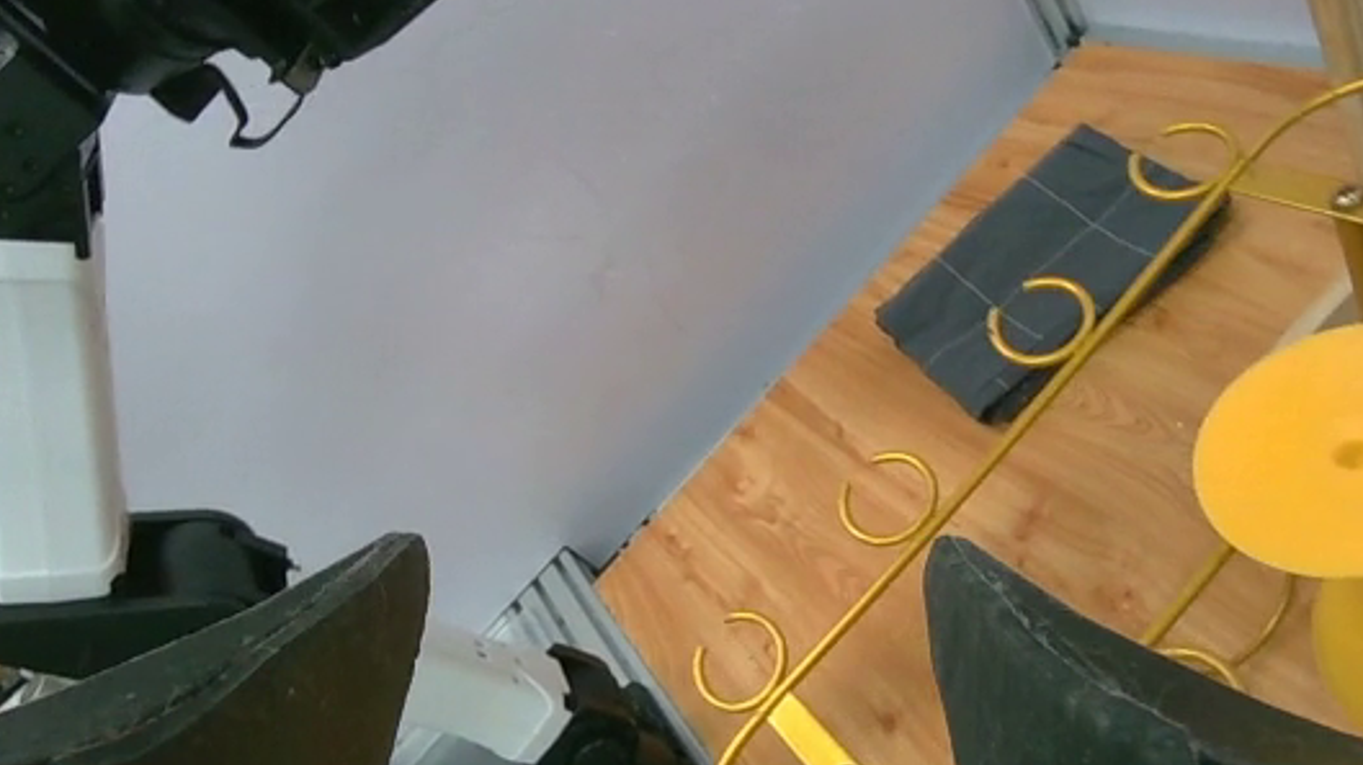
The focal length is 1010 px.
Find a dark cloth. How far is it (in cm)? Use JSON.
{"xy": [1070, 220], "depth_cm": 79.1}
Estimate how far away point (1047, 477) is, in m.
0.709
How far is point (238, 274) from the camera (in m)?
0.767
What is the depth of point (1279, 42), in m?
0.814
